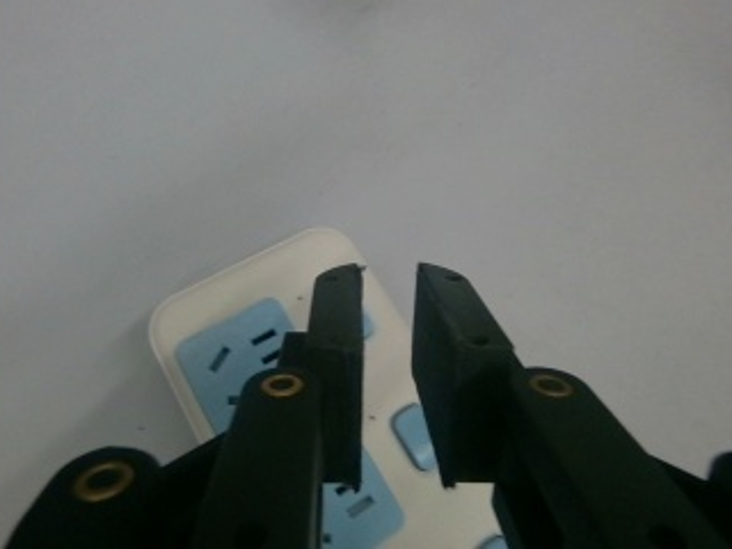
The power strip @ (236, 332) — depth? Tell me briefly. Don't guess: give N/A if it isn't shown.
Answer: Roughly 148 mm from the viewpoint.
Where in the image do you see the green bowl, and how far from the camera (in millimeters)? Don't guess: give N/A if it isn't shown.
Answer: N/A
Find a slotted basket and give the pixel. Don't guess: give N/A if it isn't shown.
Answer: N/A
